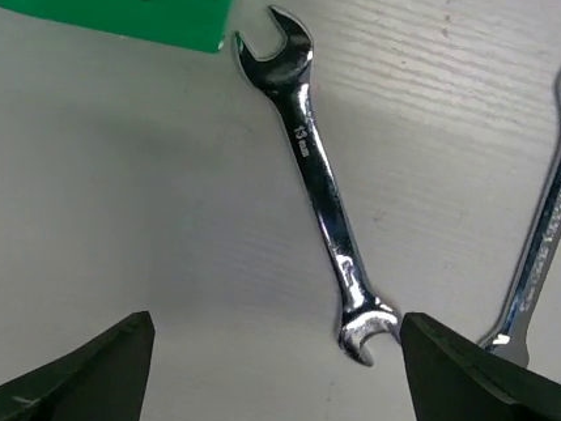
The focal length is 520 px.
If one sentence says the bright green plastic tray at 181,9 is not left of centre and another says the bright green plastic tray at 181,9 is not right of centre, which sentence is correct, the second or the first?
The second
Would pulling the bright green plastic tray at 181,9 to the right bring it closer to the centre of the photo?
Yes
